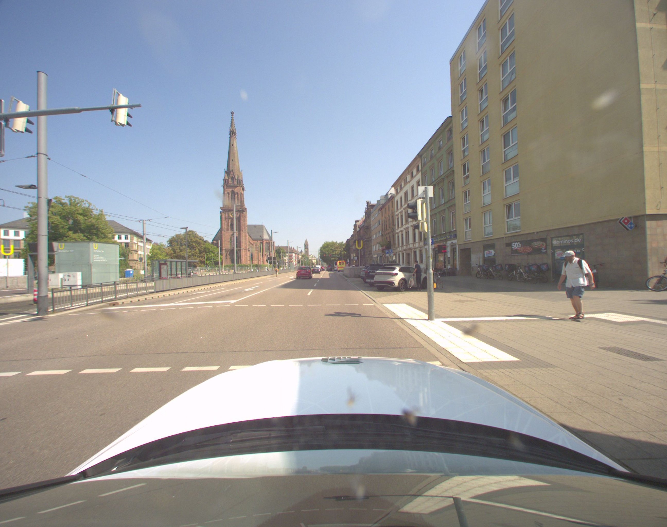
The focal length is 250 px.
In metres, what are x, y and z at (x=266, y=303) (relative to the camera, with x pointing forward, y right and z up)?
(9.86, -2.82, -1.63)

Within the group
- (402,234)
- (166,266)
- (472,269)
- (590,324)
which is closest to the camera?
(590,324)

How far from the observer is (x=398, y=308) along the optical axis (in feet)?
28.1

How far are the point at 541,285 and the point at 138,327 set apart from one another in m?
18.3

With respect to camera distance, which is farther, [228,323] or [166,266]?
[166,266]

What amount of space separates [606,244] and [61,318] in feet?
76.0

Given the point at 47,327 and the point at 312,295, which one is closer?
the point at 47,327

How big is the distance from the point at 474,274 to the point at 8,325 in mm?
27879

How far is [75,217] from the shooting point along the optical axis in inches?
2419

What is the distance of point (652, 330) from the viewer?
5323 mm

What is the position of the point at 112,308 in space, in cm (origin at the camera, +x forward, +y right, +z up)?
(1045, -945, -193)

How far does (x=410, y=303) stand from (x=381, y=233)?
53793mm

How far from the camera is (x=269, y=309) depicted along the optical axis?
856cm

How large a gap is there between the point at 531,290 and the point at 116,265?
115 feet

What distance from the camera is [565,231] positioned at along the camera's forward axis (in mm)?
14474

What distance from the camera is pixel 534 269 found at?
15212mm

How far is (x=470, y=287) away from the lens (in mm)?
15076

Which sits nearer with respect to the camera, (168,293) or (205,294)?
(205,294)

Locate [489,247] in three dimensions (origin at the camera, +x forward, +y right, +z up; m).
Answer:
(21.48, 13.02, 1.21)

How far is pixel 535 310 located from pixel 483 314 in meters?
2.14

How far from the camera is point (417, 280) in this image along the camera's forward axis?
14351 millimetres

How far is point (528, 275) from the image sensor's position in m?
16.1

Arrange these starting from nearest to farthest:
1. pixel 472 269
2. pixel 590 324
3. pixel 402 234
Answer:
pixel 590 324 → pixel 472 269 → pixel 402 234
